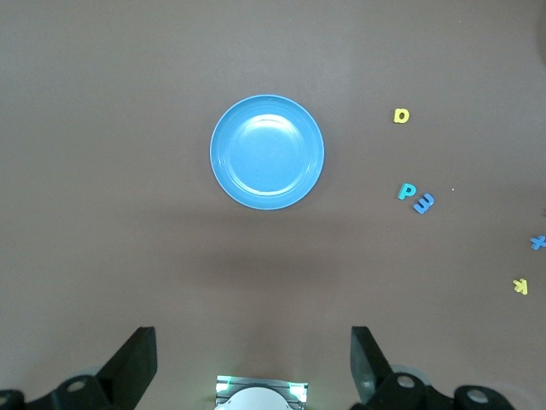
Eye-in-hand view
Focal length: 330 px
(1) camera to the spot at (368, 294) distance pls
Solution: Somewhere near 65.1 centimetres.
(2) please estimate depth for the spot at (518, 219)
Solution: Looks like 62.1 centimetres.
(3) Along the viewing direction, how far away is the spot at (90, 114)?
Solution: The spot at (90, 114) sits about 57.4 centimetres away.
